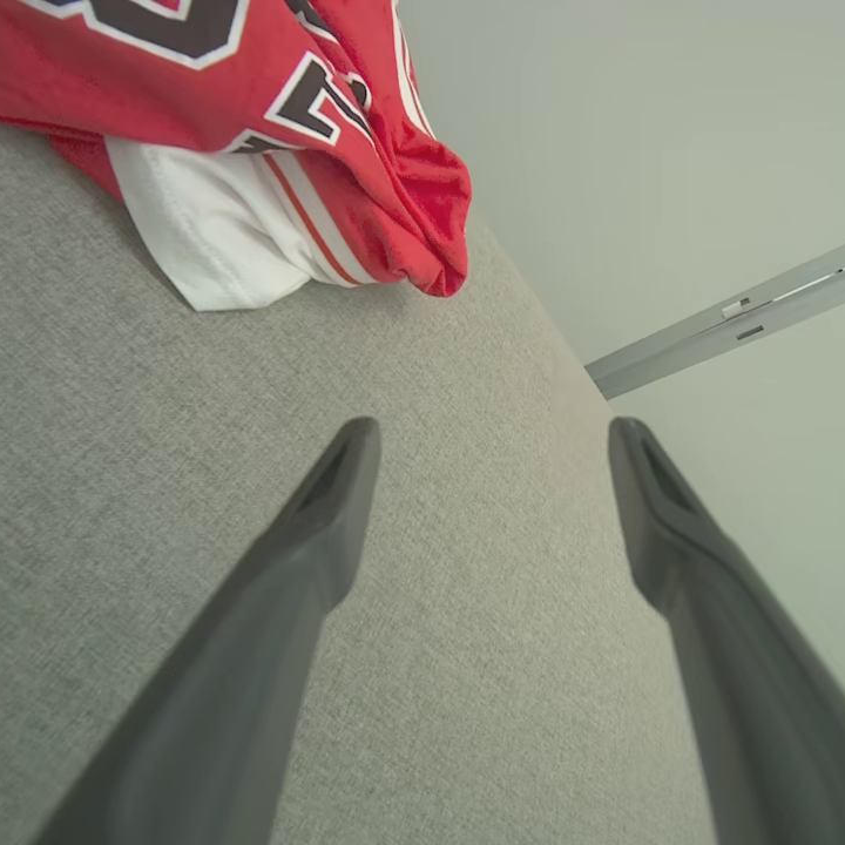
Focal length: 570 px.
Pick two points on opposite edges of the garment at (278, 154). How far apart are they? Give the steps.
Actual span: about 14.1 cm
Endpoints: (61, 154), (453, 154)
Span in the image = 453 - 61 = 392 px
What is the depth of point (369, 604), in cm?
21.2
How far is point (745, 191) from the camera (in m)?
0.675
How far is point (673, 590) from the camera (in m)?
0.077
